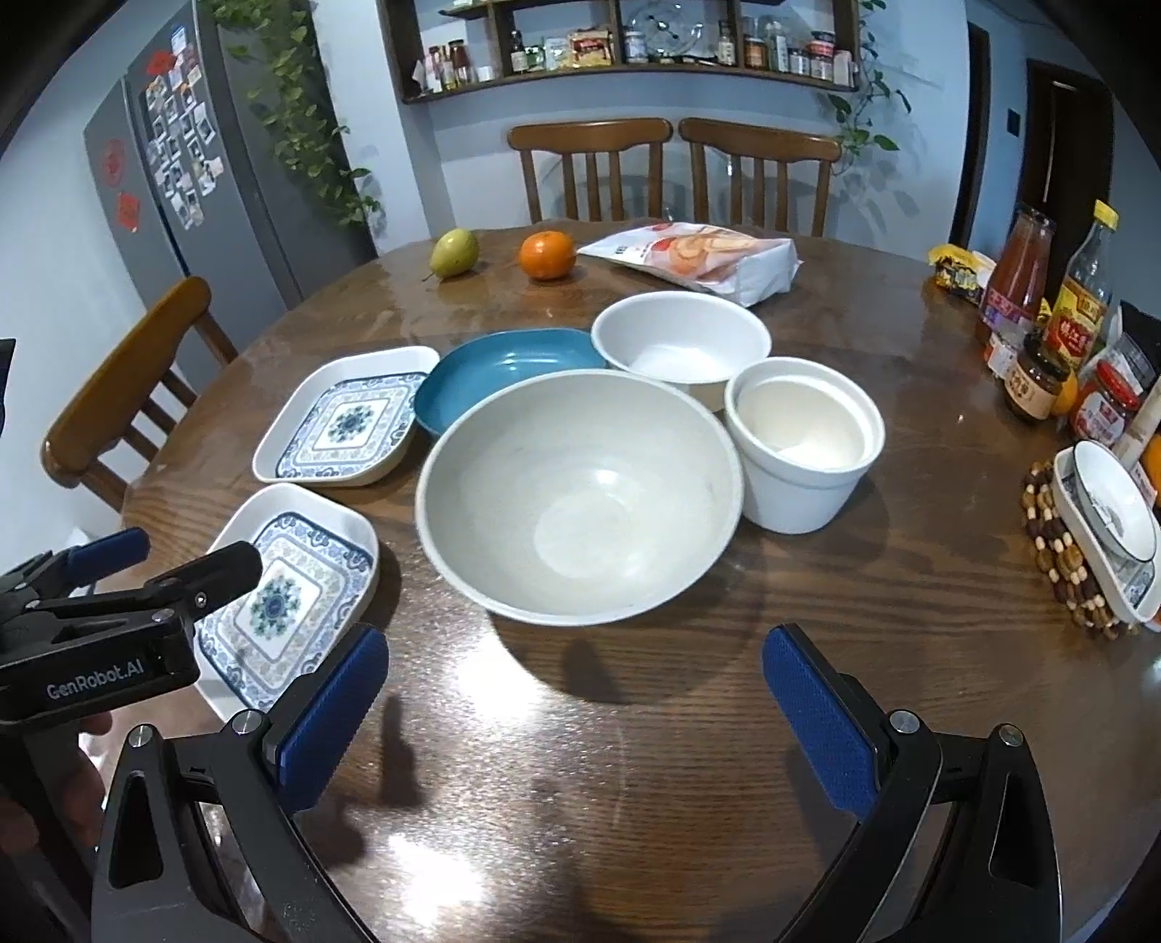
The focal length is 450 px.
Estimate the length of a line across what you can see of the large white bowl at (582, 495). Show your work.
True span: about 13.7 cm
Edge pixels: (416, 497), (741, 497)
Span in pixels = 741 - 416 = 325 px
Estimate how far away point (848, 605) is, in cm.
19.0
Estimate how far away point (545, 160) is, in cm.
103.6
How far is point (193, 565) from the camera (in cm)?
11.0
